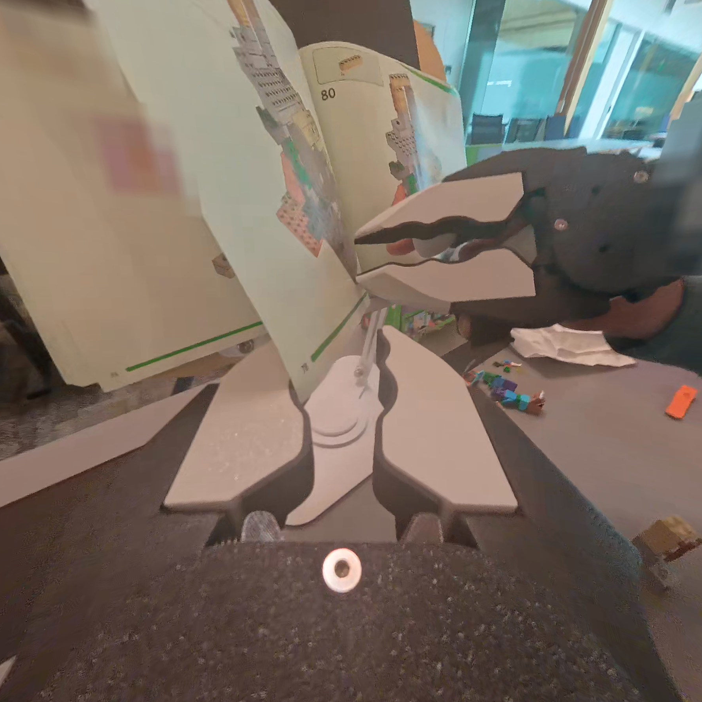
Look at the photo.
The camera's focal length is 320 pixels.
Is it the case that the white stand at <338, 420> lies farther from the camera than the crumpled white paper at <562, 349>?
No.
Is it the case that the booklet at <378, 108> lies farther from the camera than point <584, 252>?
Yes.
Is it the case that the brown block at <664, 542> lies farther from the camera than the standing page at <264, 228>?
Yes.
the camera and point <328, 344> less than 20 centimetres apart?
Yes.
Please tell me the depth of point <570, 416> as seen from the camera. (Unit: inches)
The camera is 15.9 inches from point <570, 416>.
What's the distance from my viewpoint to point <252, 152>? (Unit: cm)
Roughly 11.4 centimetres.
